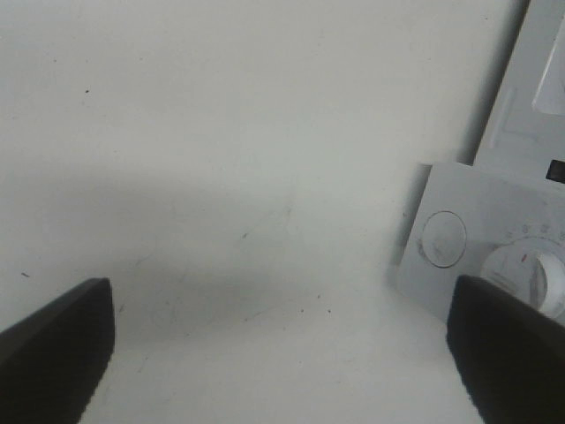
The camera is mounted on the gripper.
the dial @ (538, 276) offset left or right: 12.1 cm right
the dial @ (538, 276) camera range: 20.8 cm
